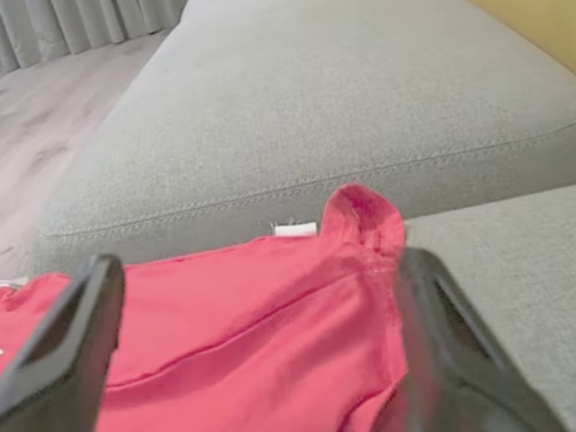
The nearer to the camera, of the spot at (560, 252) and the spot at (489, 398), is the spot at (489, 398).
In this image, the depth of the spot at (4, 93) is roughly 306.0 cm.
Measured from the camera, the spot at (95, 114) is 231.6 cm away.
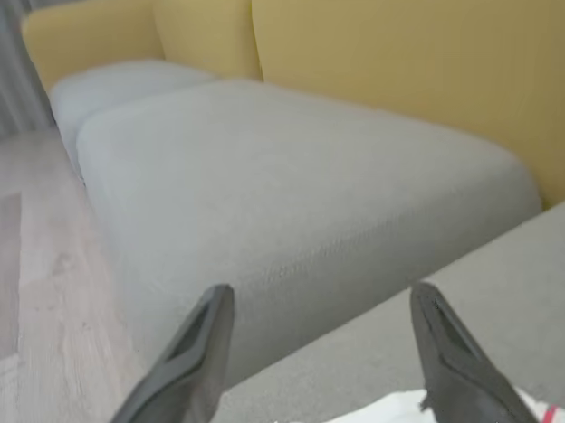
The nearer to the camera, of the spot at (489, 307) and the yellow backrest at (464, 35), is the spot at (489, 307).
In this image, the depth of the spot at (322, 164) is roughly 61.6 cm.
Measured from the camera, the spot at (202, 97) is 117.2 cm away.
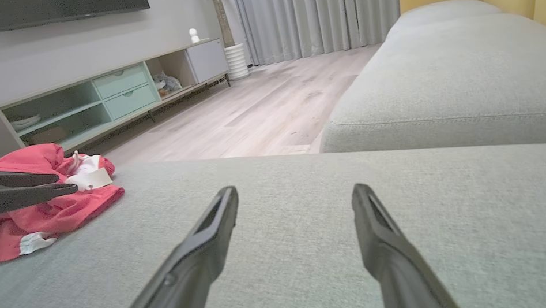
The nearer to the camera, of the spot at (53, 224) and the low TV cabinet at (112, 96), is the spot at (53, 224).
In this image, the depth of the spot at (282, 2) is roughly 352.4 cm.
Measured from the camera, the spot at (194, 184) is 36.1 cm away.
